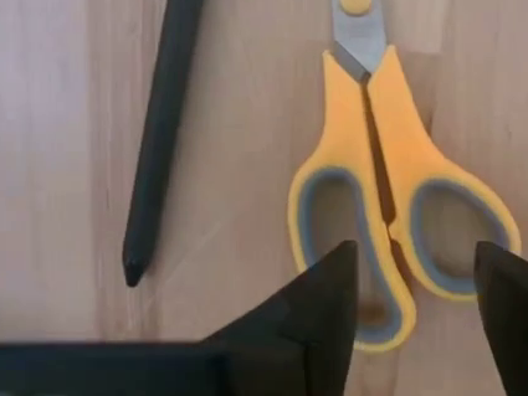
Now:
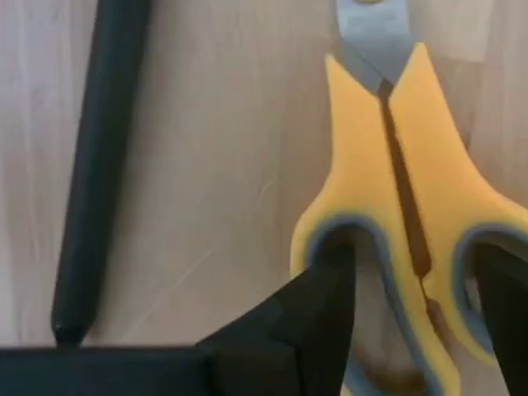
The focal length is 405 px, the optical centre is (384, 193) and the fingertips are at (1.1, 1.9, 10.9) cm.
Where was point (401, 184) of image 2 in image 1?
[374, 149]
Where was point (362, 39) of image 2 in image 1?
[350, 41]
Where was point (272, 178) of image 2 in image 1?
[283, 150]
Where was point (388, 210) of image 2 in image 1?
[363, 168]
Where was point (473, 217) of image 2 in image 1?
[427, 177]
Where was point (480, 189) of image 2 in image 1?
[431, 153]
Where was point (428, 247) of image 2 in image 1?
[393, 200]
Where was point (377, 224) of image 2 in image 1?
[354, 178]
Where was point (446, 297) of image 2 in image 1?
[407, 241]
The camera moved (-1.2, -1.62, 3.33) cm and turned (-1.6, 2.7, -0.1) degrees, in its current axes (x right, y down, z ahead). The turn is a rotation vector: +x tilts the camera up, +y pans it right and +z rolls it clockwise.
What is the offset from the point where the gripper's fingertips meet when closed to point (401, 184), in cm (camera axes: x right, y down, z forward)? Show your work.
Match in image 1: (374, 149)
Lens distortion: small
With the camera's turn undone = (374, 149) rotated by (1.6, -2.7, 0.1) degrees = (355, 137)
Disparity in y = 137 - 184 = -47 px
Pixels from centre = 137 - 193 = -56 px
Depth = (focal length * move down - pixels from centre * move ahead) / disparity = (405 * (-1.62) - (-56) * 3.33) / (-47) = (-656.1 - (-186.48)) / (-47) = -469.62 / (-47) = 10.0 cm
Right of the camera = (x - centre x) * depth / focal length = (401 - 384) * 10.0 / 405 = 0.4 cm
Down from the camera = (y - centre y) * depth / focal length = (184 - 193) * 10.0 / 405 = -0.2 cm
Offset = (right, down, depth) - fingertips = (0.4, -0.2, 10.0) - (1.1, 1.9, 10.9) = (-0.7, -2.1, -0.9) cm
Between the fingers? no
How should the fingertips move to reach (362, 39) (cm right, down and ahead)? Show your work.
Match in image 1: (350, 41)
Lens distortion: small
With the camera's turn undone = (350, 41) rotated by (1.6, -2.7, 0.1) degrees = (330, 27)
Disparity in x = 330 - 362 = -32 px
Pixels from centre = 330 - 384 = -54 px
Depth = (focal length * move right - pixels from centre * move ahead) / disparity = (405 * (-1.2) - (-54) * 3.33) / (-32) = (-486 - (-179.82)) / (-32) = -306.18 / (-32) = 9.6 cm
Right of the camera = (x - centre x) * depth / focal length = (362 - 384) * 9.6 / 405 = -0.5 cm
Down from the camera = (y - centre y) * depth / focal length = (39 - 193) * 9.6 / 405 = -3.7 cm
Offset = (right, down, depth) - fingertips = (-0.5, -3.7, 9.6) - (1.1, 1.9, 10.9) = (-1.6, -5.6, -1.3) cm
Between the fingers? no
